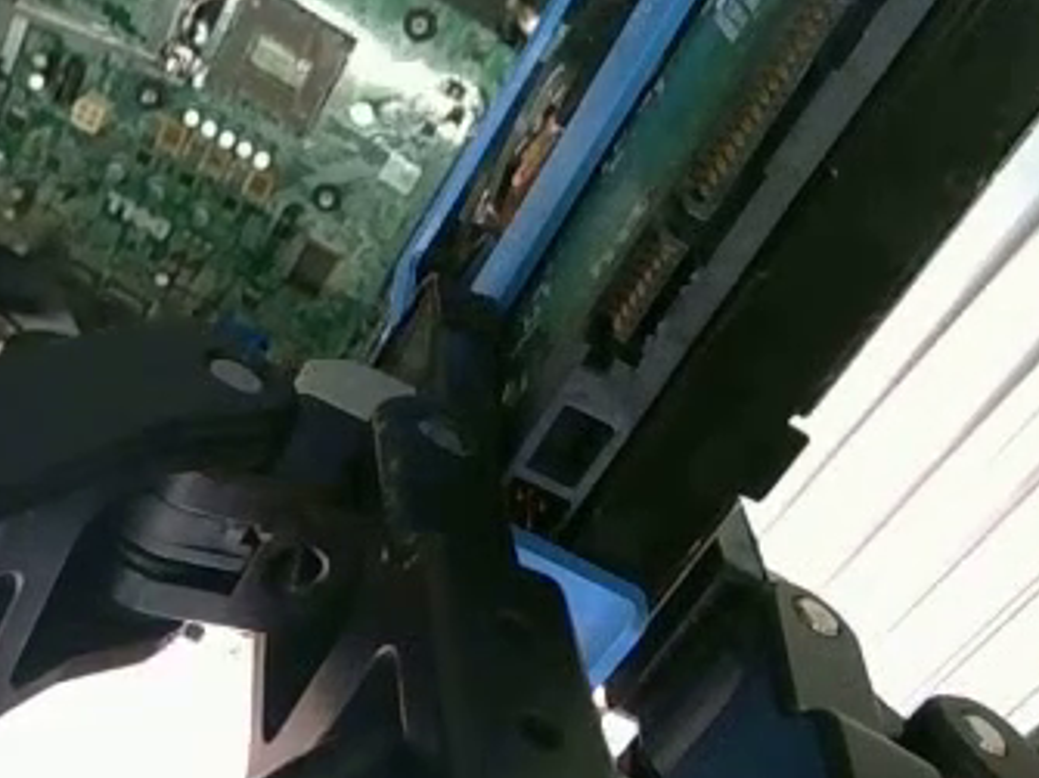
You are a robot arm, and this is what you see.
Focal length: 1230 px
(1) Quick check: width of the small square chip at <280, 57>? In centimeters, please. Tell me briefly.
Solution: About 4.2cm across.
